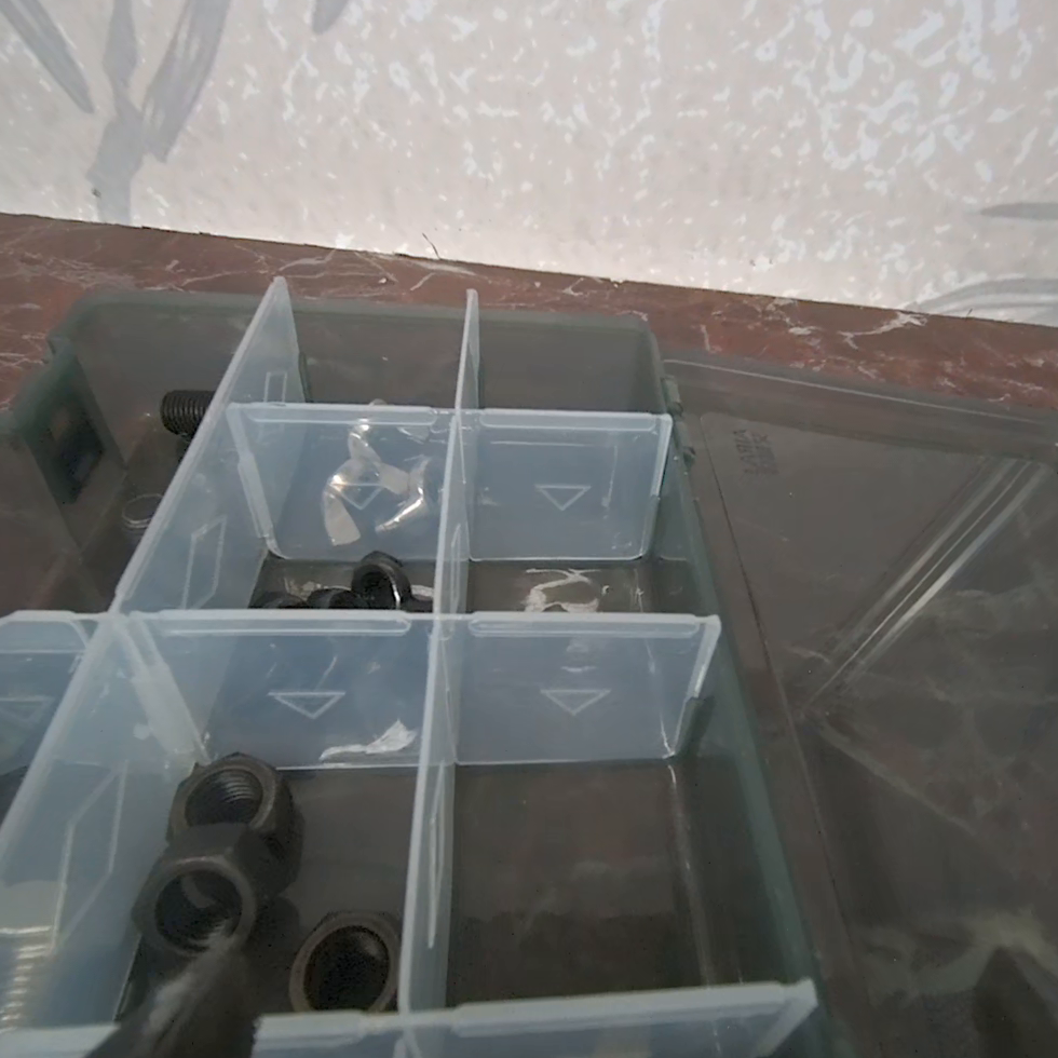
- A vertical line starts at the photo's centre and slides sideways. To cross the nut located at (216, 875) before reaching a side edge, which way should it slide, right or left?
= left
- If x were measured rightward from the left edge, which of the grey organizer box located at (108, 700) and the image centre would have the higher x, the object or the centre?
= the centre
